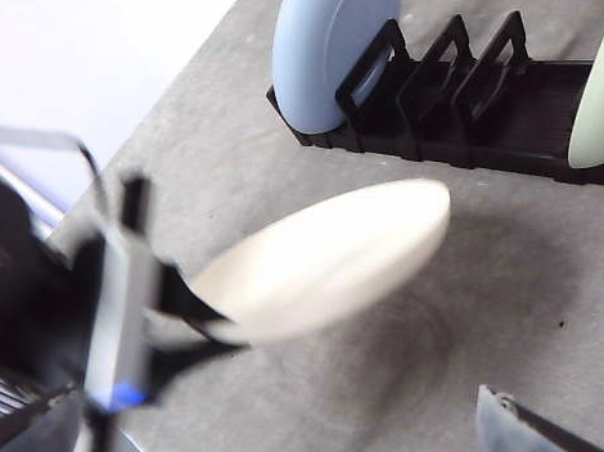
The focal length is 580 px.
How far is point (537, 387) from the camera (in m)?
0.388
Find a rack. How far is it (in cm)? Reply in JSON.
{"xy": [497, 111], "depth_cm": 52.8}
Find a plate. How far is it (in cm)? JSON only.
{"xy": [324, 262], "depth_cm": 38.6}
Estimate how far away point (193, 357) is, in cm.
32.1
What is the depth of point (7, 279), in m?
0.241
